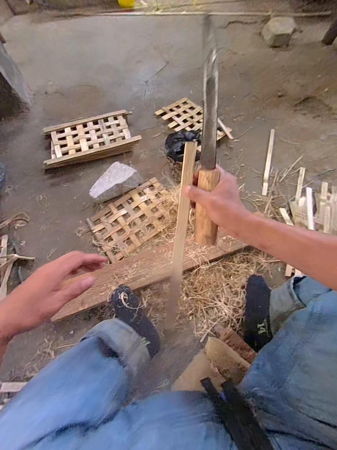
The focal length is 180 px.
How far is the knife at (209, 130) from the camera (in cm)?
28.3
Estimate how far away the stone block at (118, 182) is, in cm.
77.4
